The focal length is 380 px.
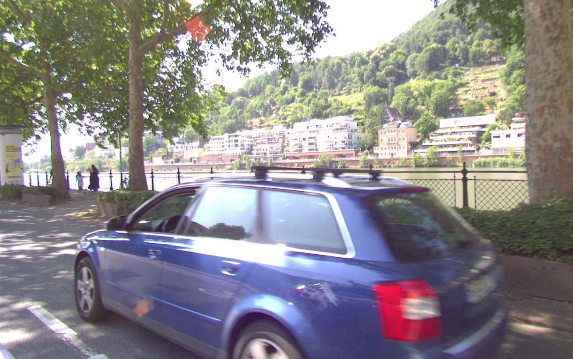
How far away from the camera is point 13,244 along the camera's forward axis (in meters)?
8.06

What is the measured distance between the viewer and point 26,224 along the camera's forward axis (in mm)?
11146

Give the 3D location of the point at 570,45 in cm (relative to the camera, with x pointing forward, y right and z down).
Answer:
(446, 348, -158)

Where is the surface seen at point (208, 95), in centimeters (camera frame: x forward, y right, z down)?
(2372, -478, -506)

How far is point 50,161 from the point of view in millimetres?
18801

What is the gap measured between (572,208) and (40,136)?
36.9 m

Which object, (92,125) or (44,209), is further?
(92,125)

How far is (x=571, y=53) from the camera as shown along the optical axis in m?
4.46

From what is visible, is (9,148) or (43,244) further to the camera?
(9,148)

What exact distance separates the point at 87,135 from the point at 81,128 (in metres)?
0.71

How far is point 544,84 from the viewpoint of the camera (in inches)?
181

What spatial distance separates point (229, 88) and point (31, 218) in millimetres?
13545

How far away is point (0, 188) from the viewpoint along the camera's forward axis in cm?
2305

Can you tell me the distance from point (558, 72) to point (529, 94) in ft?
1.28

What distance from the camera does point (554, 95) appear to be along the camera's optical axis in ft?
14.8

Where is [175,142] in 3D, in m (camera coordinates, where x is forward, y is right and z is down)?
(21.66, -6.18, -2.00)

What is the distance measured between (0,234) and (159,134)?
14.3 m

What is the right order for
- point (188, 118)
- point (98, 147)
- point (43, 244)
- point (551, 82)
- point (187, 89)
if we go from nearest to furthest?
point (551, 82), point (43, 244), point (187, 89), point (188, 118), point (98, 147)

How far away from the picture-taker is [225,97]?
24.4m

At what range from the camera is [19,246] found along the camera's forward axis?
7778 mm

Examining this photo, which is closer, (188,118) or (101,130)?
(188,118)

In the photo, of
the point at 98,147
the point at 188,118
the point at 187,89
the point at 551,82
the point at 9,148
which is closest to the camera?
the point at 551,82

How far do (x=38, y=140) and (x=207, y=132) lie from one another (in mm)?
17631
